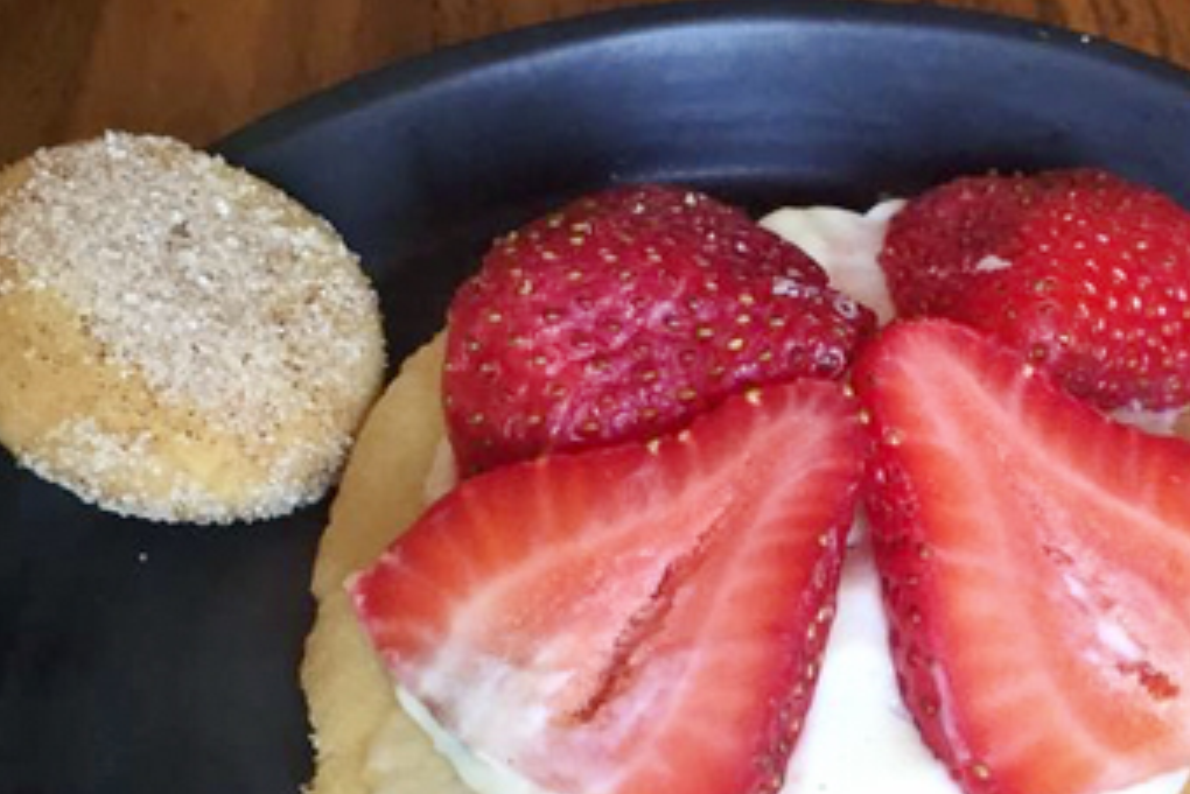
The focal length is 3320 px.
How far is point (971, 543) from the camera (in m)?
0.26
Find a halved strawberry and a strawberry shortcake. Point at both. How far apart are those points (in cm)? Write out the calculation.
Halved strawberry: pixel (635, 613), depth ≈ 25.8 cm
Strawberry shortcake: pixel (810, 606), depth ≈ 25.7 cm
Gap across the image ≈ 1.4 cm
Depth gap = 25.8 - 25.7 = 0.1 cm
Distance = sqrt(gap across the image^2 + depth gap^2) = sqrt(1.4^2 + 0.1^2) = 1.4 cm
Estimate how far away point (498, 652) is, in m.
0.26
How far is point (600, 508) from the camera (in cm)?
25.7
